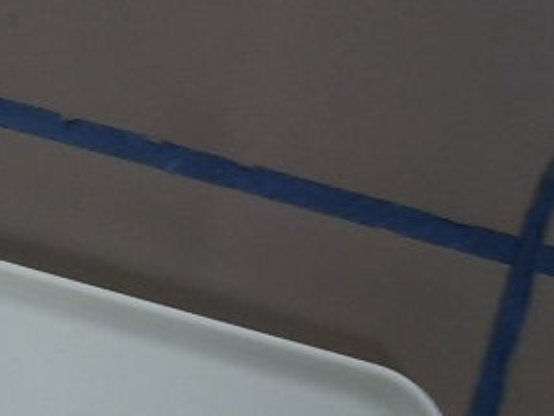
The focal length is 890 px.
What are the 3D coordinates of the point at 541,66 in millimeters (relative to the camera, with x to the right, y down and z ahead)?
(90, -48, 308)

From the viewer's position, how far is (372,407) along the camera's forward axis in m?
0.293

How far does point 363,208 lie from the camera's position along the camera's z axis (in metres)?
0.305

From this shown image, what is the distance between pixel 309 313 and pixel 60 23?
0.133m

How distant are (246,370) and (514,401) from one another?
0.090 meters

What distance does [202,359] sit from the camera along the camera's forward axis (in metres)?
0.298

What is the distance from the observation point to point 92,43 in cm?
31.2

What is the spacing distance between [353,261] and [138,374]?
0.269 ft

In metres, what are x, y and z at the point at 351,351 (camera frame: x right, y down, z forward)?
(0.025, 0.048, 0.300)

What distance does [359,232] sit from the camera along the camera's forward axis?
30.4 cm

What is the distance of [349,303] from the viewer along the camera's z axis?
0.989ft

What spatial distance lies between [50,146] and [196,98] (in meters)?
0.053

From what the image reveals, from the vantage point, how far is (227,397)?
0.972ft

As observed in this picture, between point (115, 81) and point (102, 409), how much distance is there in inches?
4.44

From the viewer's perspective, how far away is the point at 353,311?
30.1 centimetres

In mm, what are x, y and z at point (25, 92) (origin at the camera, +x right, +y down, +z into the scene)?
(-88, -40, 311)

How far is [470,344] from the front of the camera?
300 mm
